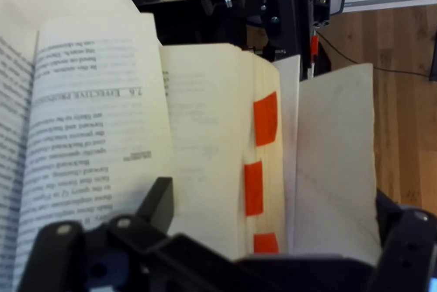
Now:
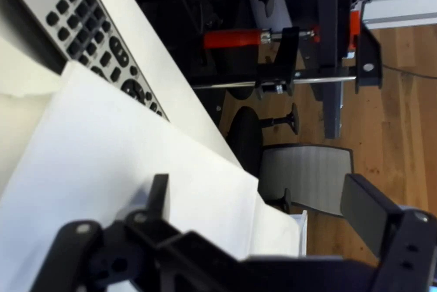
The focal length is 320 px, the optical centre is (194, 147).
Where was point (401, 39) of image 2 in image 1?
[382, 21]
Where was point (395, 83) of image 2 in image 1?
[375, 64]
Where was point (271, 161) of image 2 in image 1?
hidden
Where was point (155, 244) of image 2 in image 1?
on the gripper
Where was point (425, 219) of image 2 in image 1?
on the gripper
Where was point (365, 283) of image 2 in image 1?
on the gripper
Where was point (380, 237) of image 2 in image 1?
on the gripper
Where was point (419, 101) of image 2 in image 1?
[396, 81]
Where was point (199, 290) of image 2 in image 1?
on the gripper
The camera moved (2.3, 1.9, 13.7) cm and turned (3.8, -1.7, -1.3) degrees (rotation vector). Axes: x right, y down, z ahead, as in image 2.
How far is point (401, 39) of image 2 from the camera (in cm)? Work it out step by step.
In image 1: (382, 21)
Lens distortion: small
With the camera's turn undone = (382, 21) rotated by (-3.8, 1.7, 1.3) degrees = (393, 47)
Parallax in x = 393 - 401 = -8 px, too small to triangulate
Depth ≈ 232.0 cm
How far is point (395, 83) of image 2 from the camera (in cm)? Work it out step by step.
In image 1: (375, 64)
Lens distortion: small
With the camera's turn undone = (375, 64) rotated by (-3.8, 1.7, 1.3) degrees = (387, 89)
Parallax in x = 387 - 395 = -8 px, too small to triangulate
Depth ≈ 214.4 cm
